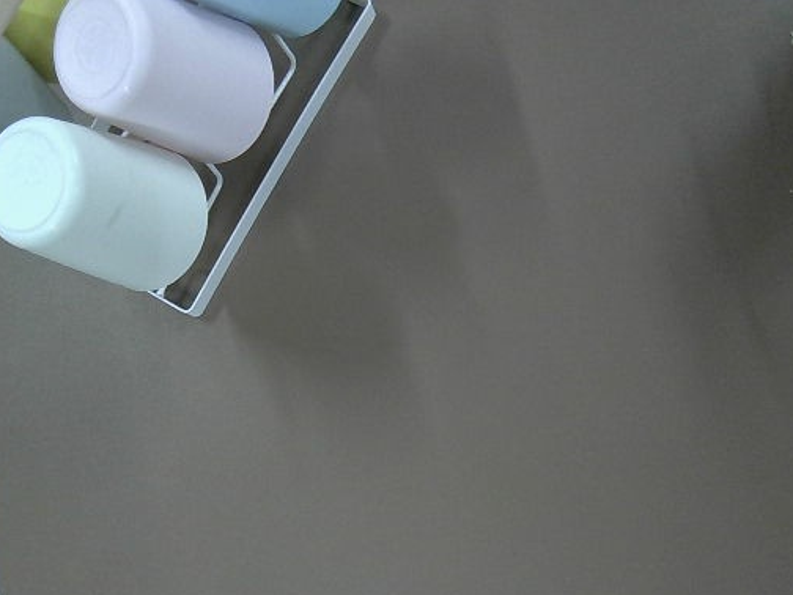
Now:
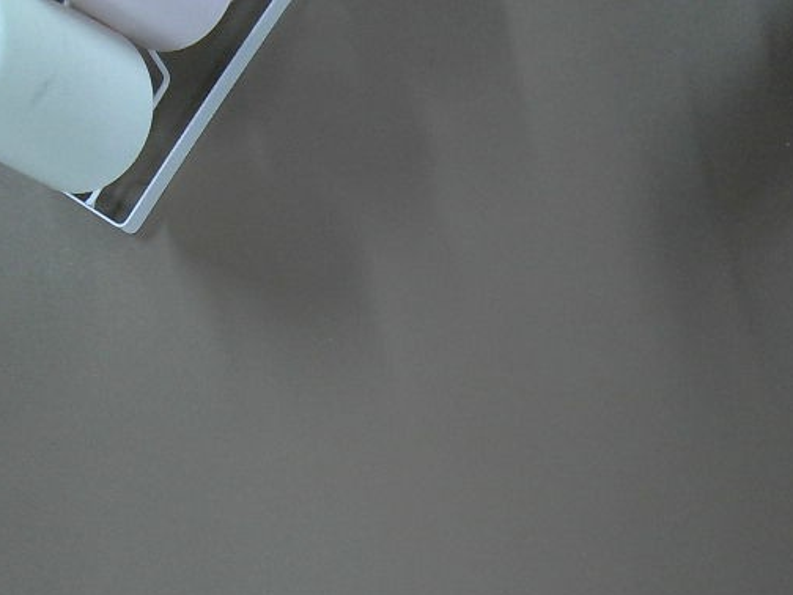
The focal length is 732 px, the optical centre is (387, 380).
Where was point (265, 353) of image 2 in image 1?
[317, 415]
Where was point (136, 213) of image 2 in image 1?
[199, 299]
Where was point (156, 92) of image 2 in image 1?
[210, 196]
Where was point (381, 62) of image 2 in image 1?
[407, 149]
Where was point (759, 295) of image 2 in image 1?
[774, 334]
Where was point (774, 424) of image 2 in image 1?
out of view
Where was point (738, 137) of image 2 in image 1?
[742, 188]
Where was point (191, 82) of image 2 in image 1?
[238, 185]
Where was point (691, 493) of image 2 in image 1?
[723, 526]
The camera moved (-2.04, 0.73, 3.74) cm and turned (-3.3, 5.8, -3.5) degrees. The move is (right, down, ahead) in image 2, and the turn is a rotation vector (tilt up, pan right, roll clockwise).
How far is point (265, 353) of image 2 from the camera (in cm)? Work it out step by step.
In image 1: (317, 415)
Lens distortion: small
Without the rotation = (317, 415) rotated by (3.3, -5.8, 3.5) degrees = (241, 366)
Disparity in x = 241 - 265 = -24 px
Pixels from centre = 241 - 387 = -146 px
Depth = (focal length * move right - pixels from centre * move ahead) / disparity = (732 * (-2.04) - (-146) * 3.74) / (-24) = (-1493.28 - (-546.04)) / (-24) = -947.24 / (-24) = 39.5 cm
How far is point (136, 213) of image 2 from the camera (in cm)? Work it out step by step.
In image 1: (199, 299)
Lens distortion: small
Without the rotation = (199, 299) rotated by (3.3, -5.8, 3.5) degrees = (123, 239)
Disparity in y = 239 - 213 = 26 px
Pixels from centre = 239 - 380 = -141 px
Depth = (focal length * move down - pixels from centre * move ahead) / disparity = (732 * 0.73 - (-141) * 3.74) / 26 = (534.36 - (-527.34)) / 26 = 1061.7 / 26 = 40.8 cm
